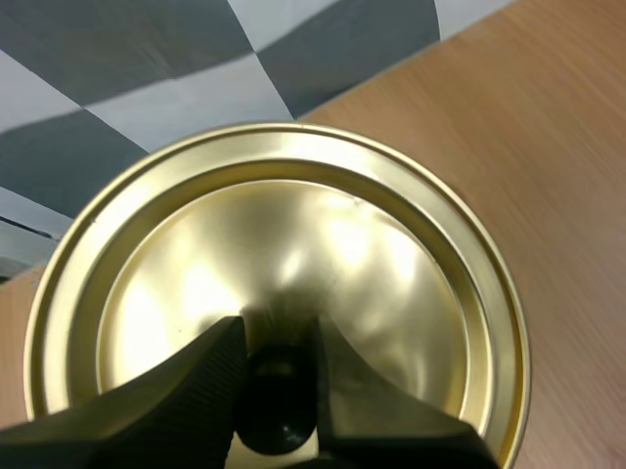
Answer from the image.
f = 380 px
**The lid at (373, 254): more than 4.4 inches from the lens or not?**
Yes.

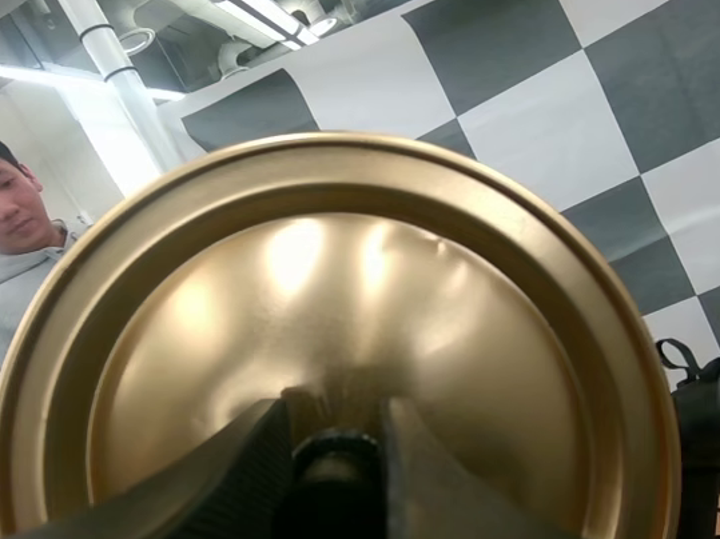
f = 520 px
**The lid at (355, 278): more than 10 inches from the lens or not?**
No.

